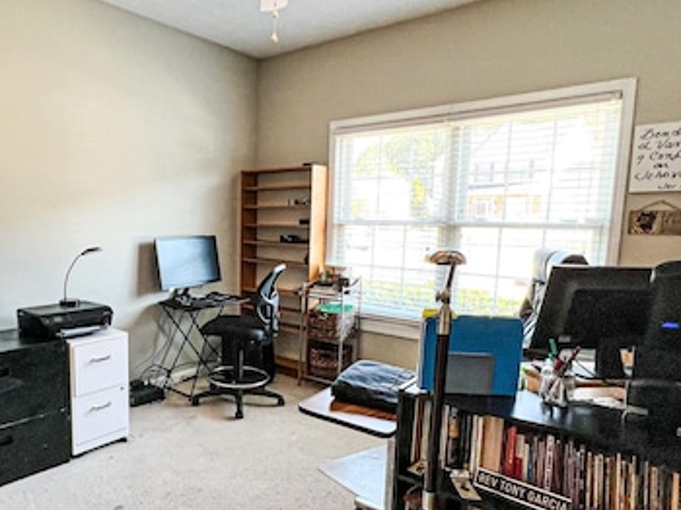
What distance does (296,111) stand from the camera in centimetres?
442

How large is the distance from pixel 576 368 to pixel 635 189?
1631mm

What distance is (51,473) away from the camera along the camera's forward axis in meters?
2.33

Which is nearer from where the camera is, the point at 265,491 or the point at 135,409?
the point at 265,491

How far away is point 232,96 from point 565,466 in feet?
12.4

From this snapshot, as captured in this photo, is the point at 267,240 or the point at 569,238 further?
the point at 267,240

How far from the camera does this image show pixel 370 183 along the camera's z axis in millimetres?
4179

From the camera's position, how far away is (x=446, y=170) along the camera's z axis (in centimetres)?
384

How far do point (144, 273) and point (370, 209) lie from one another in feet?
6.10

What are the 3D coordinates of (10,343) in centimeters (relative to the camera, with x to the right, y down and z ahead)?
(-173, 46, 233)

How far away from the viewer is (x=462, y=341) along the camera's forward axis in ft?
5.03

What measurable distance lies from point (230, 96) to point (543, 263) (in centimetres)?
285

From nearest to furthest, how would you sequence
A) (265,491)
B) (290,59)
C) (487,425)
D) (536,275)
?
(487,425)
(265,491)
(536,275)
(290,59)

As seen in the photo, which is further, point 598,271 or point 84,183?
point 84,183

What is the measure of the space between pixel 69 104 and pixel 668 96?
3468 millimetres

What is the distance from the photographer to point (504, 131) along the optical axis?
3.64m

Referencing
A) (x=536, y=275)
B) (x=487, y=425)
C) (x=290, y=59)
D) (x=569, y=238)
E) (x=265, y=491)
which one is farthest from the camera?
(x=290, y=59)

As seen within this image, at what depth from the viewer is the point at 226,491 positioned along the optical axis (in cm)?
235

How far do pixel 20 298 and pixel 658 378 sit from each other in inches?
121

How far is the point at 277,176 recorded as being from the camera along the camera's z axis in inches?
176

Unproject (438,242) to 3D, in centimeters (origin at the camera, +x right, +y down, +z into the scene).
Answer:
(67, -8, 393)

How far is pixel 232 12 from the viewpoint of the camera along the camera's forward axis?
3.51 metres

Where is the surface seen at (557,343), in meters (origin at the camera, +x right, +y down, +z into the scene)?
(0.63, 0.27, 1.66)
